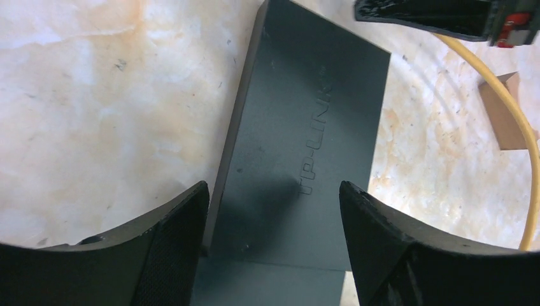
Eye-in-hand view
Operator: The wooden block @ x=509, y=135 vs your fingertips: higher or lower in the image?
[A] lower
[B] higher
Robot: B
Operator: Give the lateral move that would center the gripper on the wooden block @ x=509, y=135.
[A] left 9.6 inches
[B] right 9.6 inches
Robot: B
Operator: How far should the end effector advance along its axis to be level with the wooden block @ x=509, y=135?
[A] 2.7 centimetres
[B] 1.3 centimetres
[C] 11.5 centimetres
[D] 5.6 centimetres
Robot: C
